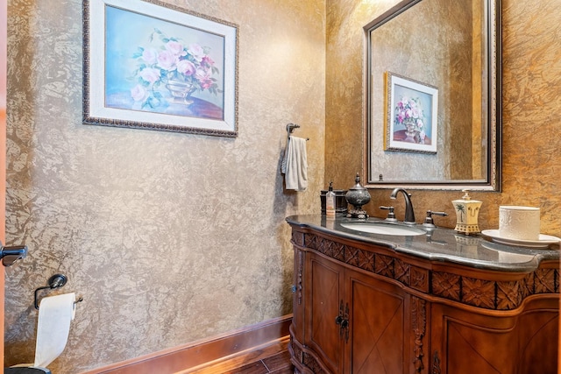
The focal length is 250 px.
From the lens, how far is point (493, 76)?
1.12m

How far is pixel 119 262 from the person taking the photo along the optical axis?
4.64 ft

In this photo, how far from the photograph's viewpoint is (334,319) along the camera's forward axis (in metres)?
1.23

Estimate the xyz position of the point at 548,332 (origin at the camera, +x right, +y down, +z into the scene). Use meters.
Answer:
(0.88, 0.48, 0.83)

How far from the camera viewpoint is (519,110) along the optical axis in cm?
106

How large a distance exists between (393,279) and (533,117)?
0.87 meters

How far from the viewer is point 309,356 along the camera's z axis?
1.40m

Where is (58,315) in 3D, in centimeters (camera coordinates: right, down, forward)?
(-106, 61, 120)

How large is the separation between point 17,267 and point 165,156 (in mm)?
869

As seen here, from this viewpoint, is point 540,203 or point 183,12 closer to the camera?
point 540,203

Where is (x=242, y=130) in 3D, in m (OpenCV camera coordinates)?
(-0.26, -0.39, 1.74)

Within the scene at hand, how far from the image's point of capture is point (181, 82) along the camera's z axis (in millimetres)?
1550

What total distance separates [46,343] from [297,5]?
2.57 metres

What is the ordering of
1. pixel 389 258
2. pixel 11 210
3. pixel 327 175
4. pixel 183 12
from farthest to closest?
pixel 327 175, pixel 183 12, pixel 11 210, pixel 389 258

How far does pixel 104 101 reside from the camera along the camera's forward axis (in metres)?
1.37

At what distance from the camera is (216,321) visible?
1.67 metres

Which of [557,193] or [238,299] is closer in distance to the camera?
[557,193]

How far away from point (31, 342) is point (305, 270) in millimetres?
1425

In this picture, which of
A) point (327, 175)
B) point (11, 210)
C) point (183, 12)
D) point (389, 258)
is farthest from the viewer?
point (327, 175)

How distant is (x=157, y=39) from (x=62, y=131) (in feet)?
2.38

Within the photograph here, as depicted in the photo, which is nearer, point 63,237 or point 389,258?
point 389,258

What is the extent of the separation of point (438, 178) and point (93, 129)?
1.87 meters

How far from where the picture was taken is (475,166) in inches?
46.8
